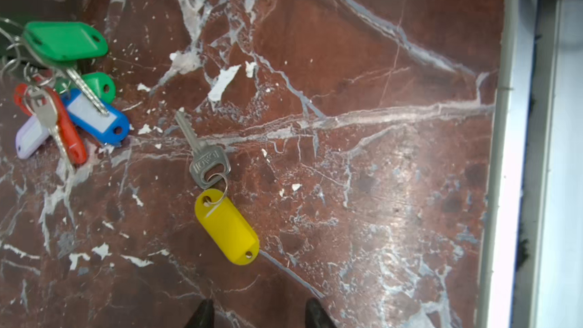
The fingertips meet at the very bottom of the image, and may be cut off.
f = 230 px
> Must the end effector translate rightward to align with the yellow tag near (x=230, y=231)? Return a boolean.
false
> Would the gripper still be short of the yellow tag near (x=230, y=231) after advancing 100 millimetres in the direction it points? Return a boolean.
false
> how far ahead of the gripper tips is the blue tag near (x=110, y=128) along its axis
roughly 93 millimetres
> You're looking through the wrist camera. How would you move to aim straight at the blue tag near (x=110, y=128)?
left 99 millimetres, up 49 millimetres
